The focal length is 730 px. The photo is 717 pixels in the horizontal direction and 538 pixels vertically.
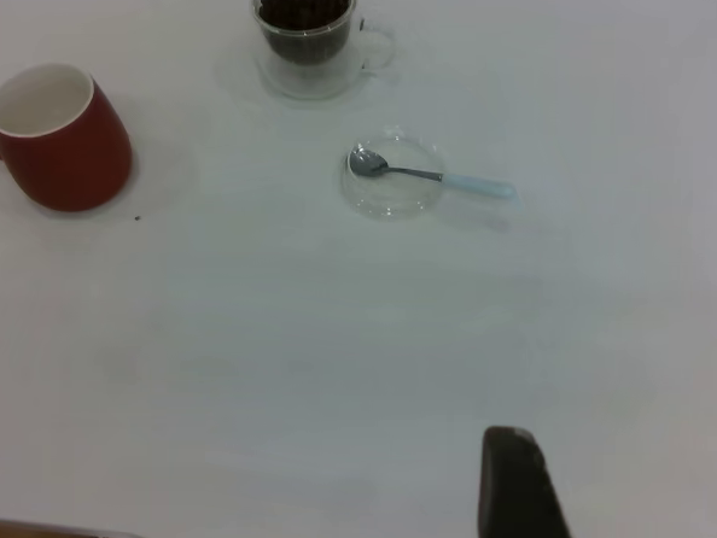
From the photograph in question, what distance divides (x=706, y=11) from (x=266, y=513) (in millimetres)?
592

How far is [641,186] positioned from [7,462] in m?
0.502

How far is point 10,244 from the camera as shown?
57.4cm

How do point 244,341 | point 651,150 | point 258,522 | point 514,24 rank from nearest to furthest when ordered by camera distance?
point 258,522 → point 244,341 → point 651,150 → point 514,24

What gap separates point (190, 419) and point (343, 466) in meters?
0.109

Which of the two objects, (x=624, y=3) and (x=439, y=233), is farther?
(x=624, y=3)

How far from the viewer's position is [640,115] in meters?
0.625

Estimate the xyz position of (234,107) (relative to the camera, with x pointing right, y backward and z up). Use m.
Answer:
(-0.108, -0.644, 0.141)

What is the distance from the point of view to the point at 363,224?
0.575m

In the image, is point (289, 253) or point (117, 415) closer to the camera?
point (117, 415)

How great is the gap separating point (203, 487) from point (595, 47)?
0.502 m

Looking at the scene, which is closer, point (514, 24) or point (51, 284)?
point (51, 284)

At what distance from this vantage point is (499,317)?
52.8cm

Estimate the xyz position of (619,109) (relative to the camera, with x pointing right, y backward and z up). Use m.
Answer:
(0.221, -0.629, 0.135)

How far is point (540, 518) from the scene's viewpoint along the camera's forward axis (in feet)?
0.300

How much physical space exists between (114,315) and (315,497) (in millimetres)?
202

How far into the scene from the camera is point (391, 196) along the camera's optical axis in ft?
1.933

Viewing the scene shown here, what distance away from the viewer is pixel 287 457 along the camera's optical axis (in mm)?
478

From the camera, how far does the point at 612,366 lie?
0.505 m

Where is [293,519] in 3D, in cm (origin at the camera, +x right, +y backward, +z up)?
(-4.0, -45.7, -15.6)

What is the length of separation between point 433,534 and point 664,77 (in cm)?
44.2

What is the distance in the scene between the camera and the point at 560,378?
502 mm

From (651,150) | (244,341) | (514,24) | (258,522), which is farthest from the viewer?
(514,24)
